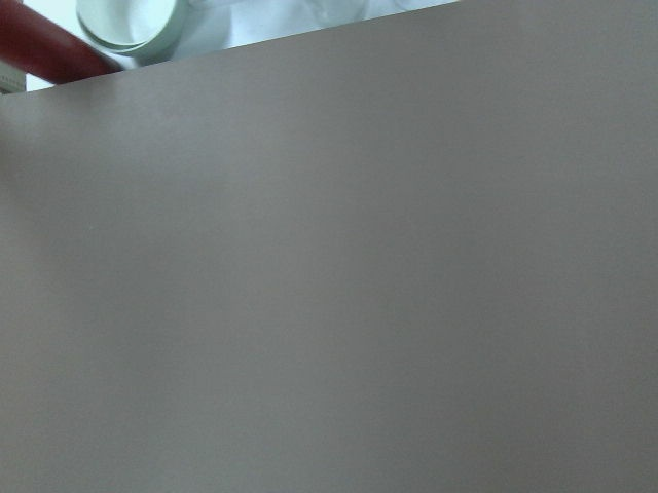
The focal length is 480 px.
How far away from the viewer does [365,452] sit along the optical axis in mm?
399

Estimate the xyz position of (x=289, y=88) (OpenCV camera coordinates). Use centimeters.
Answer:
(-3.6, -14.6, 43.3)

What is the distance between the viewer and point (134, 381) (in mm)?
455

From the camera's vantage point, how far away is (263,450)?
42.0cm

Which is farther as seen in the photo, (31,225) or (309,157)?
(31,225)

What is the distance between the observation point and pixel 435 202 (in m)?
0.397

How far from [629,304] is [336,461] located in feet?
0.865

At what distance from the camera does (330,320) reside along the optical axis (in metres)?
0.413

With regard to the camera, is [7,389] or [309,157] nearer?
[309,157]

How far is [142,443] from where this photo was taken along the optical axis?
1.473ft

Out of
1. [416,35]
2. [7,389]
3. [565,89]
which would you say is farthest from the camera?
[7,389]

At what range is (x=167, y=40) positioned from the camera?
0.536 m

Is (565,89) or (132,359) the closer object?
(565,89)

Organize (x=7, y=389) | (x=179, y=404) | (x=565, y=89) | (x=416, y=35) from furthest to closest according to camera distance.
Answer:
(x=7, y=389) → (x=179, y=404) → (x=416, y=35) → (x=565, y=89)

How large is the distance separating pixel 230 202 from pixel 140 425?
0.745 ft

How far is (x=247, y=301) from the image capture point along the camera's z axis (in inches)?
17.00

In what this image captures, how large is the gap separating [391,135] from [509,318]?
0.590 feet

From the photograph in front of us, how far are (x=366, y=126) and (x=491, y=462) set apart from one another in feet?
0.962

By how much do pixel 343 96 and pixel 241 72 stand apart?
0.337 ft

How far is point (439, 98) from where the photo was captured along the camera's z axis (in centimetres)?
40.1

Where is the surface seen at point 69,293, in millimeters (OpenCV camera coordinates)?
(-260, 44, 477)

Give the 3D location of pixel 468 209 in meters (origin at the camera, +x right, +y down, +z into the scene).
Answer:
(0.113, -0.033, 0.391)

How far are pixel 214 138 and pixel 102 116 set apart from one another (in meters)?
0.128
